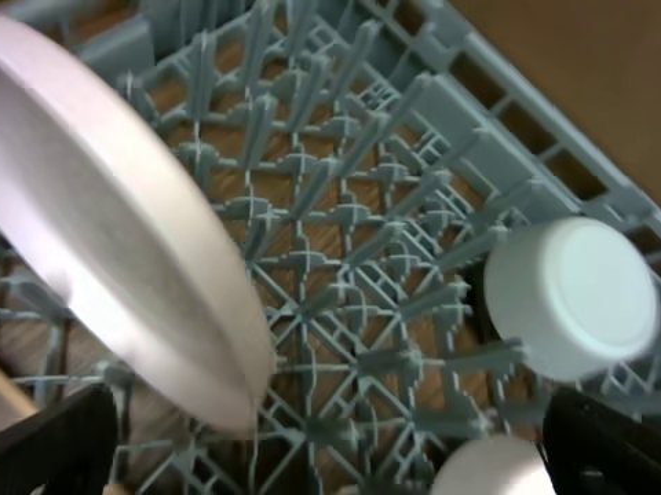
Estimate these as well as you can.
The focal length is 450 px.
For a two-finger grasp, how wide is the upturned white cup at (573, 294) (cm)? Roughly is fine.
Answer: Approx. 11 cm
